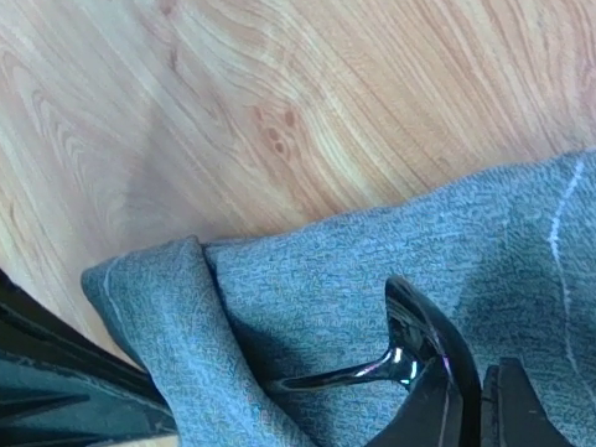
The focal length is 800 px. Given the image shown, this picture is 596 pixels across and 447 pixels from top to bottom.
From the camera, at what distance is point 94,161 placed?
0.401m

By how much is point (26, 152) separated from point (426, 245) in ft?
1.068

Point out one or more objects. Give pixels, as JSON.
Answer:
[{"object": "spoon", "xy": [400, 347]}]

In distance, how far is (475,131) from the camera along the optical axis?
0.679ft

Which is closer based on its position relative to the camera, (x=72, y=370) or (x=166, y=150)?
(x=72, y=370)

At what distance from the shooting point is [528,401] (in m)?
0.112

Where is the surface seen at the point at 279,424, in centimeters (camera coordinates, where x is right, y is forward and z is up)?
(-0.5, 25.7, -6.4)

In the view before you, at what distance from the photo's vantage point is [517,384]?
0.396 feet

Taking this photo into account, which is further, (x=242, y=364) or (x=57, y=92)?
(x=57, y=92)

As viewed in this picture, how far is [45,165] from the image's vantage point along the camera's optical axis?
0.449 meters

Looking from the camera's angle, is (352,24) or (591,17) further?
(352,24)

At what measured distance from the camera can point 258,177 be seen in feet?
0.955

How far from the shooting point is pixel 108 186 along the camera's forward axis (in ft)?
1.285

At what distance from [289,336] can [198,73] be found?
115 mm

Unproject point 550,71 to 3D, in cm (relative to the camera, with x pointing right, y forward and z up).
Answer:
(6.0, 18.6, 3.7)

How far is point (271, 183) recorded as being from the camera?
0.936 ft

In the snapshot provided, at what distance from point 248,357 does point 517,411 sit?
0.566 feet

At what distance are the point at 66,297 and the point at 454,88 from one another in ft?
0.955
